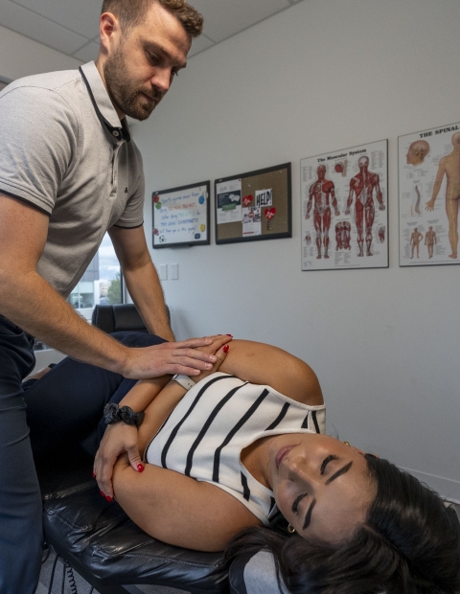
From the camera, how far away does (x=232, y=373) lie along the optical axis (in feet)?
3.90

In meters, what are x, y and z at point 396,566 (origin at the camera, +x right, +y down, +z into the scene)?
(0.30, 0.48, 0.76)

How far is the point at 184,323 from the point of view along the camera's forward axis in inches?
135

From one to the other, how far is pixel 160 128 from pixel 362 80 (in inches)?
69.9

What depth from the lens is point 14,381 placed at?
111cm

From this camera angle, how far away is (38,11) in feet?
9.29

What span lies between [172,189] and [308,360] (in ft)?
5.81

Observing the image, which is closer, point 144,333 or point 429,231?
point 144,333

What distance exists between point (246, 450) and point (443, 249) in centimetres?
166

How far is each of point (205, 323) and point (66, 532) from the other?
2.30 m

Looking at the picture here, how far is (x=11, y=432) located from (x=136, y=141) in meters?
3.23

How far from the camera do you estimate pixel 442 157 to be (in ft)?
7.09

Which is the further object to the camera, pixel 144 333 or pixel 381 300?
pixel 381 300

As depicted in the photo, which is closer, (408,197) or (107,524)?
(107,524)

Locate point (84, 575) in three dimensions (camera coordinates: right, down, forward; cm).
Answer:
(-33, 64, 98)

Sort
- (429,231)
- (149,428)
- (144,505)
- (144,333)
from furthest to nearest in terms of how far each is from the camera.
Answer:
1. (429,231)
2. (144,333)
3. (149,428)
4. (144,505)

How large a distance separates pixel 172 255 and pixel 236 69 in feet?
4.78

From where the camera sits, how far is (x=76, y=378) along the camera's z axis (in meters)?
1.30

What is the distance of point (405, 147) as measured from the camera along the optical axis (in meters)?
2.27

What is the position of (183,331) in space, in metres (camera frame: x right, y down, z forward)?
(-0.37, 0.27, 3.44)

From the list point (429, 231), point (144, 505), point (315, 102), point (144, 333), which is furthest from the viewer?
point (315, 102)

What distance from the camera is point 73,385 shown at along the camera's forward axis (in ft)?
4.22

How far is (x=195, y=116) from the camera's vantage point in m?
3.30
